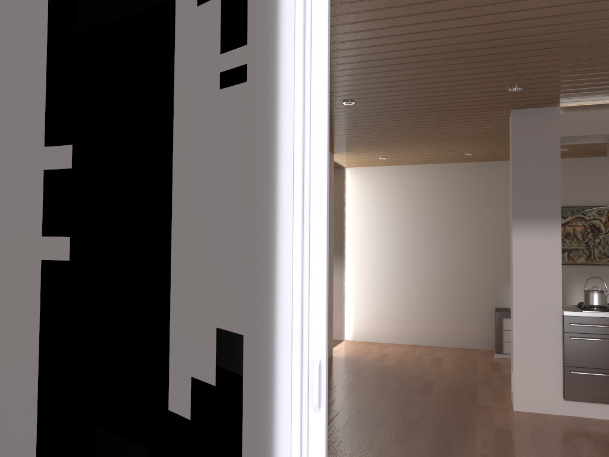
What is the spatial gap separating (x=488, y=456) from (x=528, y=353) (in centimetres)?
132

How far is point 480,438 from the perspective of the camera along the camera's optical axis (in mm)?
3998

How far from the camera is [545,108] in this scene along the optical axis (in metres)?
4.70

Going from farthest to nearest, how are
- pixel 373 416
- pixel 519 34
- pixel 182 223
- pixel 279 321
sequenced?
1. pixel 373 416
2. pixel 519 34
3. pixel 182 223
4. pixel 279 321

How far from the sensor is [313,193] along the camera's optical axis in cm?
177

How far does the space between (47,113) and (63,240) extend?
20.2 inches

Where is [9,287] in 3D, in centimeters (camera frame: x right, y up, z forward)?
(-120, -24, 214)

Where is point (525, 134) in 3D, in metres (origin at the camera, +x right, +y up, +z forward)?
(1.99, 0.84, 4.75)

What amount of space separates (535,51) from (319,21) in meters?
2.19

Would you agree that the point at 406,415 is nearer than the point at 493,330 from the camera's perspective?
Yes

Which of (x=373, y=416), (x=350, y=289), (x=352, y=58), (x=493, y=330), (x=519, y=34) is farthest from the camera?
(x=350, y=289)

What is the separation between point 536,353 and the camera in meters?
4.65

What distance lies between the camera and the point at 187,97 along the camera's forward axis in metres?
1.90

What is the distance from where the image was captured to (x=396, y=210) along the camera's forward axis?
8030mm

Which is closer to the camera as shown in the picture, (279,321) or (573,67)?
(279,321)

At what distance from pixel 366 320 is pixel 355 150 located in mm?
2740

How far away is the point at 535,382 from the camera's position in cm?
464

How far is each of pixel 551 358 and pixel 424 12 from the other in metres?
3.27

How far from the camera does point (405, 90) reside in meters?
4.24

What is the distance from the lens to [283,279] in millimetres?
1758

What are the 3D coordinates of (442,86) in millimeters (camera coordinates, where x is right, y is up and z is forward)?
(1077, 1110, 4126)

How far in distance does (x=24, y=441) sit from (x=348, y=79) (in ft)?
10.1

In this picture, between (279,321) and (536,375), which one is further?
(536,375)
